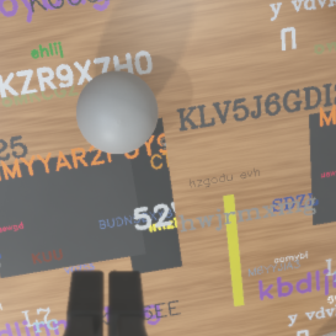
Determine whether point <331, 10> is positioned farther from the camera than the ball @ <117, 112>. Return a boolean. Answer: true
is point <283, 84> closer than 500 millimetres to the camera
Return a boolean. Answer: true
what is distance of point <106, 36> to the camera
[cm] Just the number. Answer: 30.1
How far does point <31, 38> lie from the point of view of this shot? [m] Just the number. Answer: 0.297
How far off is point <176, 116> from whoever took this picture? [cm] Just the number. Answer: 31.9
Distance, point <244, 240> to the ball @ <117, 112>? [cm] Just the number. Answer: 12.8
